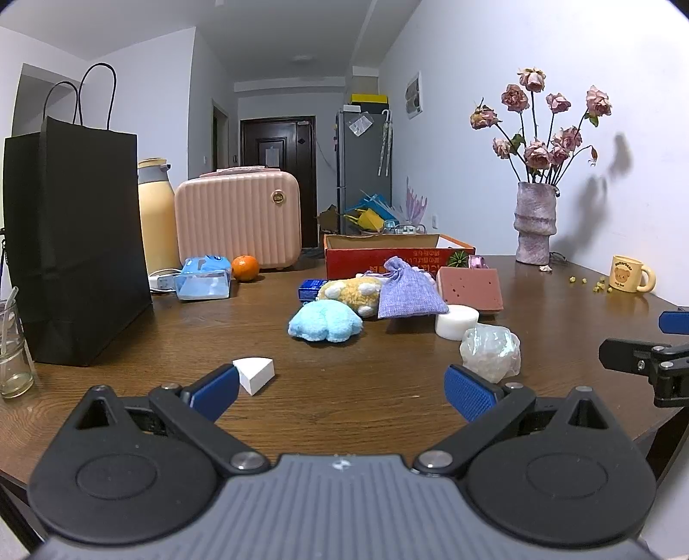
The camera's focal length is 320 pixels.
(1) Distance from the wooden table at (387, 387) to the yellow flask at (156, 215), in inches?
Solution: roughly 27.0 inches
(2) Work out how far the white wedge at (255, 374) is from the camera's viewpoint. (Unit: inches)
Solution: roughly 11.8 inches
(3) 50 inches: is the pink case at (237, 217) farther than that from the camera? Yes or no?
Solution: no
(4) I want to know how far the spot at pixel (563, 65) is from the camera. (Unit: inches)
Solution: roughly 27.8 inches
(5) what depth is the black bag at (77, 245) at
(Unit: inches)
Solution: roughly 12.3 inches
(6) Which is closer to where the photo was taken from, the wooden table at (387, 387) or the tissue pack at (202, 280)?
Solution: the wooden table
(7) Compute the depth of the orange at (245, 267) in camera coordinates. (Unit: inches)
Solution: roughly 26.3 inches
(8) Let me know the depth of the yellow flask at (156, 215). (Unit: inches)
Solution: roughly 26.9 inches
